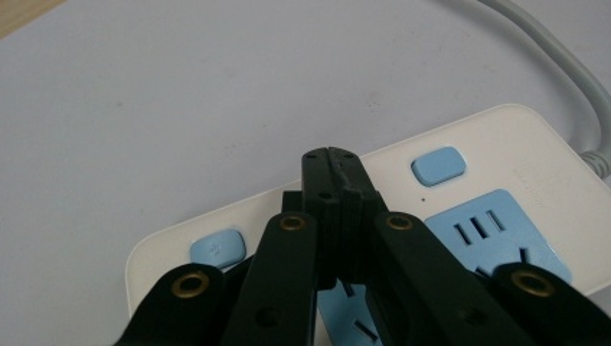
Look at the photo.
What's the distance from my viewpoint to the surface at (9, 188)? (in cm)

15.3 cm

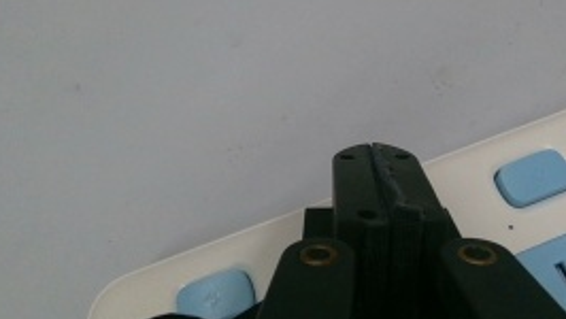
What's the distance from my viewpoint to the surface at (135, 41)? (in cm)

19.8 cm

